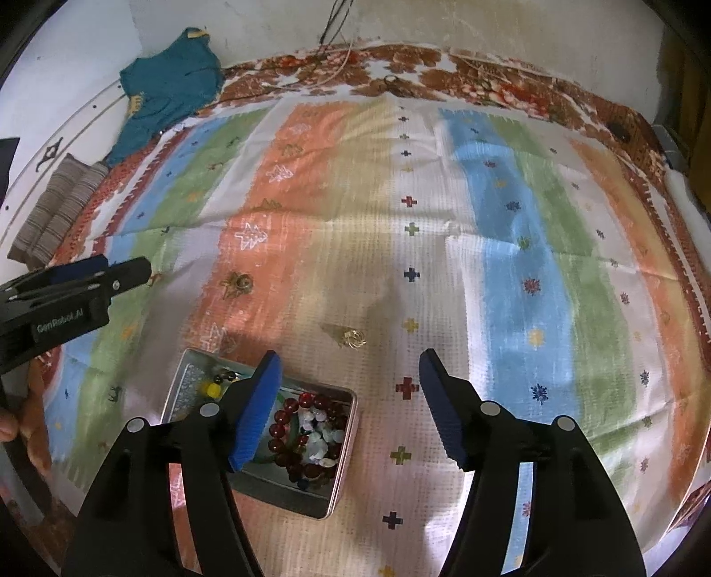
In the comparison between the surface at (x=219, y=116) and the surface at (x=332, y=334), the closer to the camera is the surface at (x=332, y=334).
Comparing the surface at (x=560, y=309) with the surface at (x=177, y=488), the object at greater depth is the surface at (x=560, y=309).
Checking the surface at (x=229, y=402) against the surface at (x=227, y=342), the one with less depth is the surface at (x=229, y=402).
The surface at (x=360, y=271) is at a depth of 28.0 cm.
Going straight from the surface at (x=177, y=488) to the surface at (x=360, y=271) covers 29.0 cm.
